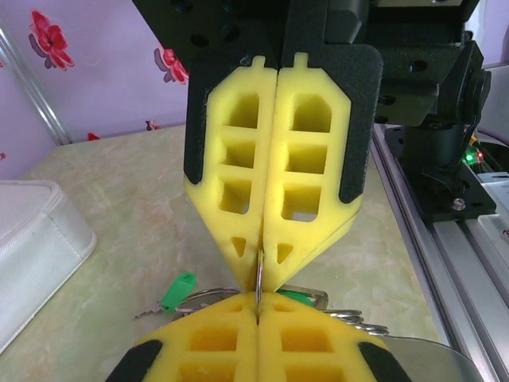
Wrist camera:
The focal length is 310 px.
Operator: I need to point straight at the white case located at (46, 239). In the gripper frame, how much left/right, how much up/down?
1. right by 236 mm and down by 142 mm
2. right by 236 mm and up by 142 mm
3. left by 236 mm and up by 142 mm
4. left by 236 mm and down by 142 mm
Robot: 4
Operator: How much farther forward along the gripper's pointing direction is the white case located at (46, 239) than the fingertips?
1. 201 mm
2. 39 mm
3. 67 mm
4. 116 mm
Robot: 1
